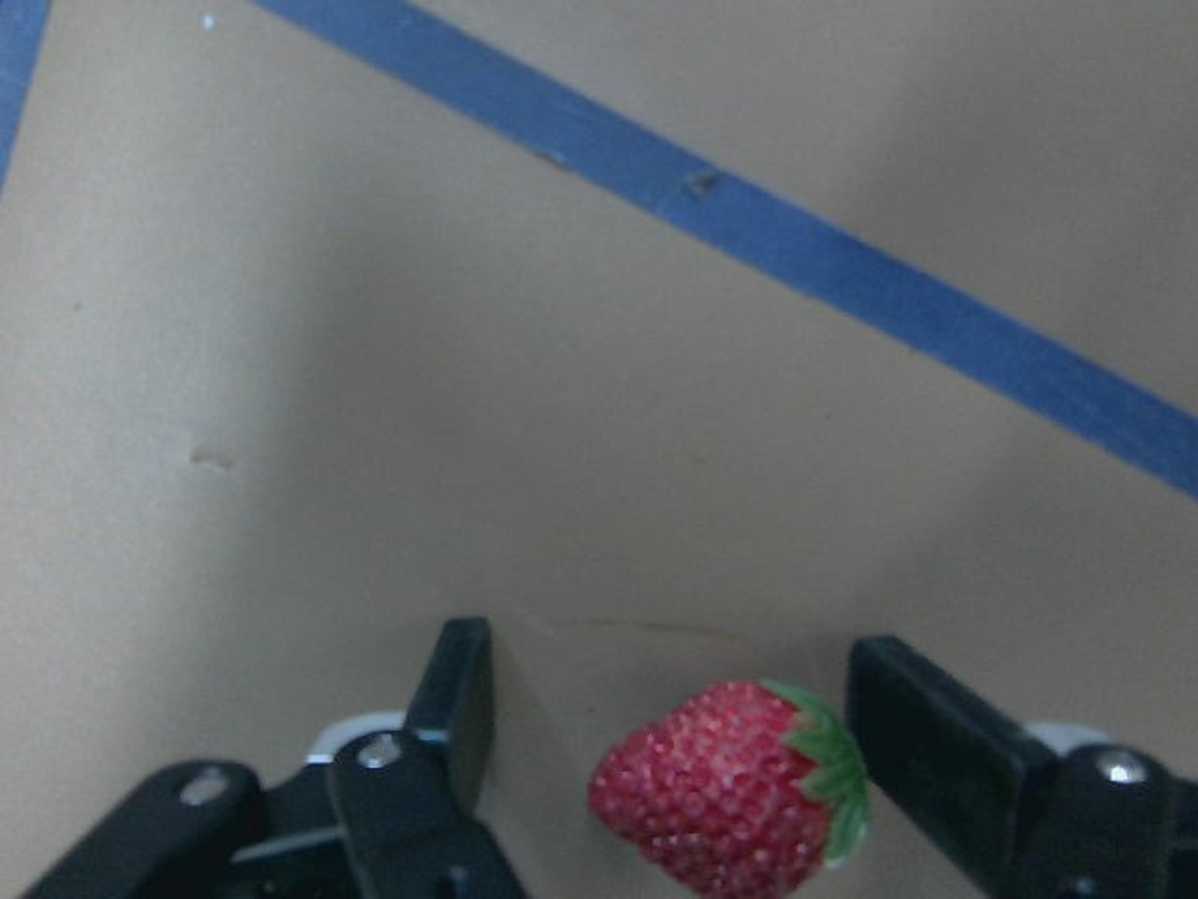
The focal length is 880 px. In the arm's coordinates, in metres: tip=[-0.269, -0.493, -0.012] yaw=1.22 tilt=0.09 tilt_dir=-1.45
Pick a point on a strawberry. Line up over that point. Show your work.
Strawberry: at (738, 791)
Spot straight below the gripper: (677, 659)
Offset right in the image ≈ 0.009 m
Offset up in the image ≈ 0.000 m
Image right, in the arm's axes = (cos(yaw), sin(yaw)) = (cos(1.22), sin(1.22)) = (0.344, 0.939)
Image up, in the arm's axes = (-sin(yaw), cos(yaw)) = (-0.939, 0.344)
Move = offset right × image right + offset up × image up = 0.009 × (0.344, 0.939) + 0.000 × (-0.939, 0.344) = (0.003, 0.008) m
Target = tip + move = (-0.269, -0.493) + (0.003, 0.008) = (-0.266, -0.485) m
Distance to move = √(0.003² + 0.008²) = 0.009 m
Lined up to begin with (within 0.02 m)? 0.009 < 0.02, so yes
